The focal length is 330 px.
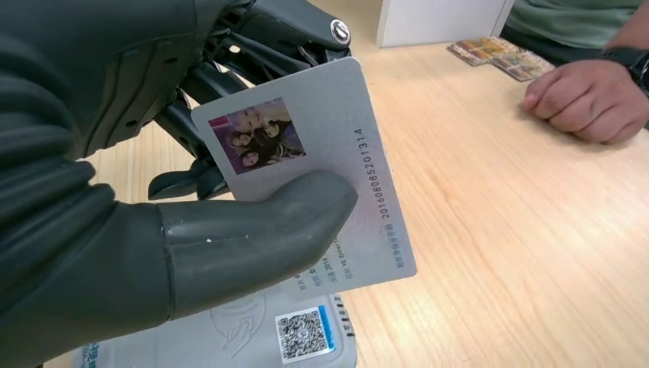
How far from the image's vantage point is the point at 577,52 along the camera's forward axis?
2.106 ft

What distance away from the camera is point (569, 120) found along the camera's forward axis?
1.067 ft

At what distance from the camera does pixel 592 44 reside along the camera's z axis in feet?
2.049
